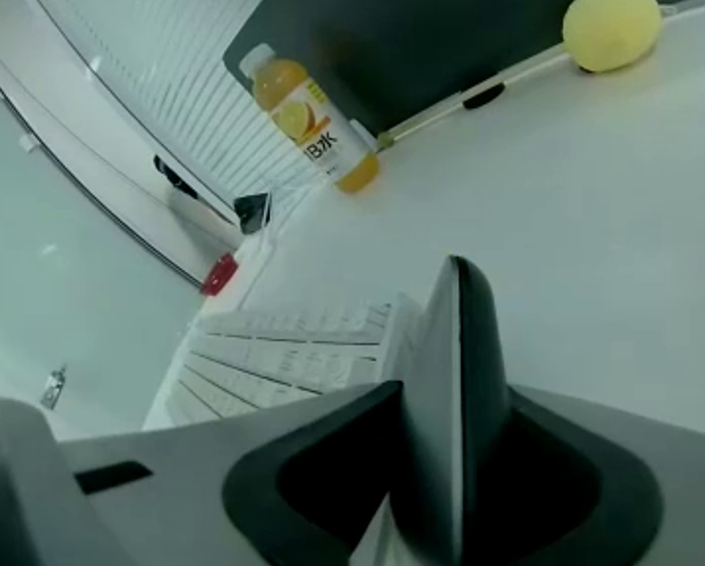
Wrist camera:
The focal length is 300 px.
is the keyboard at (290, 348) behind the surface at (562, 247) depth-wise
Yes.
is the surface at (219, 81) behind the surface at (520, 79) depth-wise
Yes.
is the surface at (528, 164) behind the surface at (278, 16) depth-wise
No.
is the surface at (572, 34) behind the surface at (388, 170) depth-wise
No.
Give the 3D distance separating the surface at (278, 16) and the keyboard at (290, 348). Use millimetres.
It comes to 365mm.
